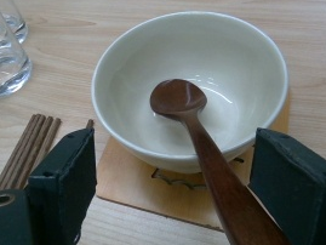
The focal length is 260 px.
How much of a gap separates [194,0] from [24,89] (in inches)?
8.73

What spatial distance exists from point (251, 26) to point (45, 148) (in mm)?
191

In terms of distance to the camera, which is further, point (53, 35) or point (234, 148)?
point (53, 35)

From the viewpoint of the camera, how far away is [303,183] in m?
0.071

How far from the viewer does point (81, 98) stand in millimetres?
259

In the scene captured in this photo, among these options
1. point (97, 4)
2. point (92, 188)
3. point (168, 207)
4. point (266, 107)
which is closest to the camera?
point (92, 188)

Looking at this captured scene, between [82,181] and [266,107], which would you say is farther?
[266,107]

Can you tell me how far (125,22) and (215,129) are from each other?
7.30 inches

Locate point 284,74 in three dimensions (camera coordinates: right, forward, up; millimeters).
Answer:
(70, 156, 28)

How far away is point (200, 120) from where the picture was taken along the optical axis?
216mm

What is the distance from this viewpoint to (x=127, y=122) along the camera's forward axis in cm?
19.7

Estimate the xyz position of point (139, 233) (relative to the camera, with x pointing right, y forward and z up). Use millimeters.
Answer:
(-16, 183, -78)

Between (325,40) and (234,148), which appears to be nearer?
(234,148)

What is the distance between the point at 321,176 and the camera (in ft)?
0.216

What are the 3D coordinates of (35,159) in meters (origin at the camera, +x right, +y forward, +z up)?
(-0.112, 0.226, -0.033)

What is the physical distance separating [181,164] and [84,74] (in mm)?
188

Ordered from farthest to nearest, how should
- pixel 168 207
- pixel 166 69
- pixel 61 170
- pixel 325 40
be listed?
pixel 325 40 > pixel 166 69 > pixel 168 207 > pixel 61 170

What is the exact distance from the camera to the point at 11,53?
25.6 centimetres

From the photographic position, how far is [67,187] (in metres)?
0.070

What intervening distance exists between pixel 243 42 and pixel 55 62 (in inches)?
8.12

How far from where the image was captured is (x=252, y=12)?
0.971 feet

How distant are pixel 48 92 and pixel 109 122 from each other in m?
0.140

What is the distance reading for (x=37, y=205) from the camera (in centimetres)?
6.6
